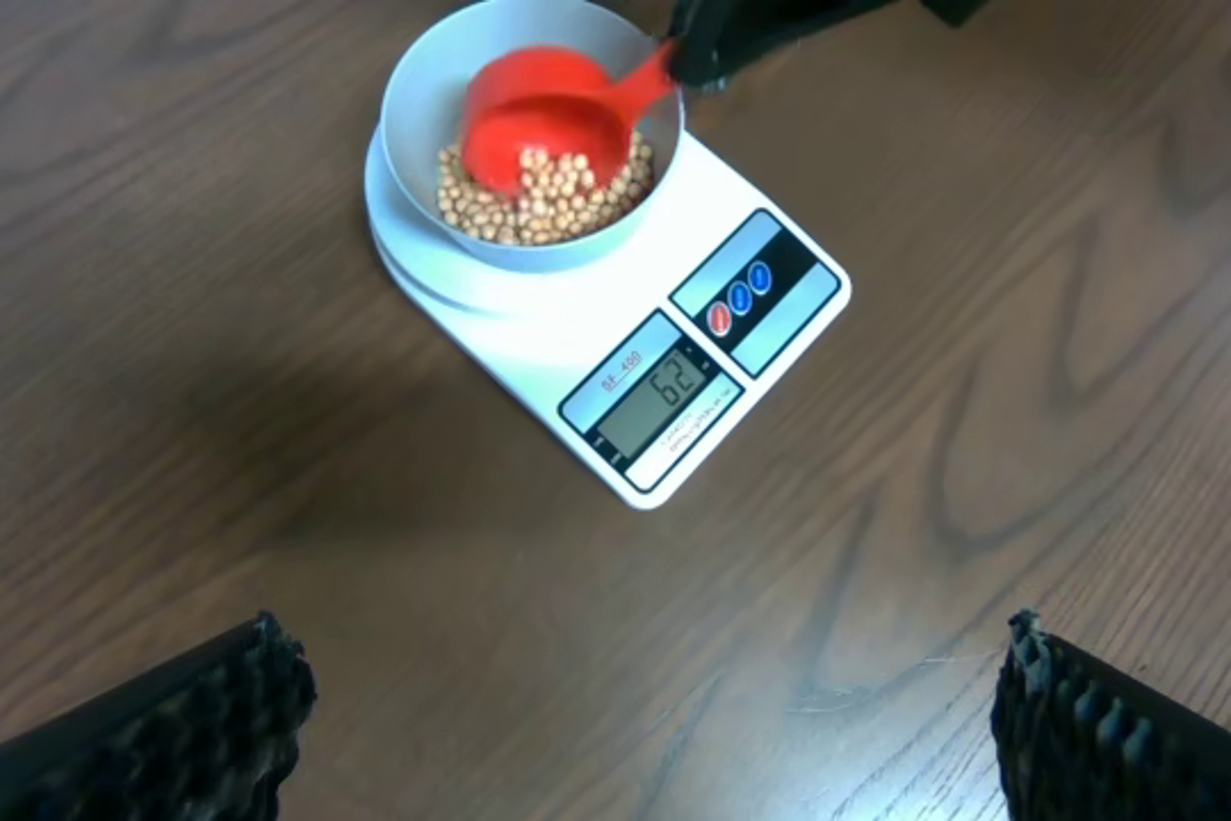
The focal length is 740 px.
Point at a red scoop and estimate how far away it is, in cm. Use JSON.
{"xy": [548, 103], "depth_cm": 27.5}
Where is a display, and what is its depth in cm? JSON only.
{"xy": [675, 379], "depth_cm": 33.7}
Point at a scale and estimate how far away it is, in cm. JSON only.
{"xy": [639, 345], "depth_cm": 33.7}
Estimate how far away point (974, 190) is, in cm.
39.5
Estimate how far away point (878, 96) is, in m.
0.409
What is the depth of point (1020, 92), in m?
0.416
